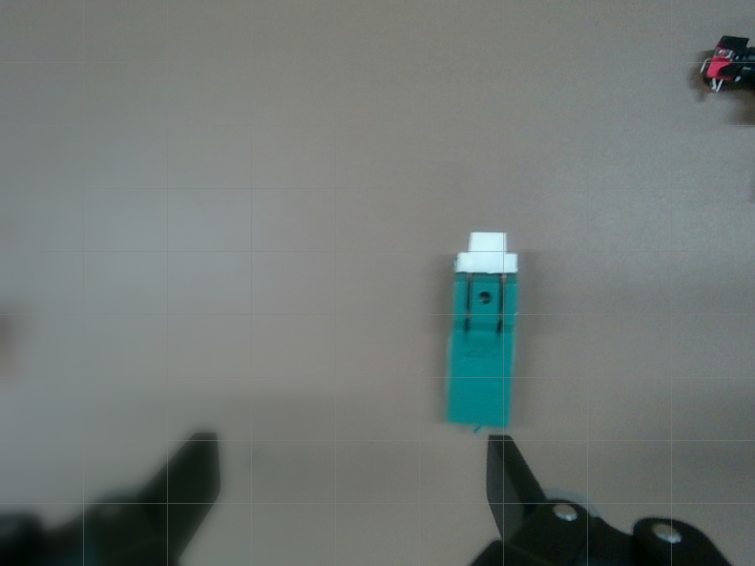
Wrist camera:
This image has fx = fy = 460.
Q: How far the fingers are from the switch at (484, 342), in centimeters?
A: Close to 17.6 cm.
